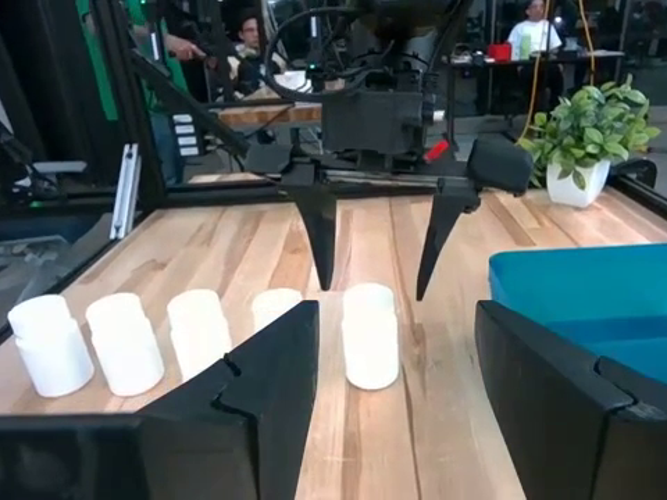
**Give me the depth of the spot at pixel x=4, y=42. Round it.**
~2.8 m

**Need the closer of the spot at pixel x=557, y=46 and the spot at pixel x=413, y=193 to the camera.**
the spot at pixel x=413, y=193

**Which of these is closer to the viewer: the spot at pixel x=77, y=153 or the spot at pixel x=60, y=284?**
the spot at pixel x=60, y=284

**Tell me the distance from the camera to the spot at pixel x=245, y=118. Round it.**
~1.7 m

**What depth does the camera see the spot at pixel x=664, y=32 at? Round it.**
~3.7 m

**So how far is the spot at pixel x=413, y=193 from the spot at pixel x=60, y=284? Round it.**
~0.5 m

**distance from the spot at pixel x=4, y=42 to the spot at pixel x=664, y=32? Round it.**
~5.0 m

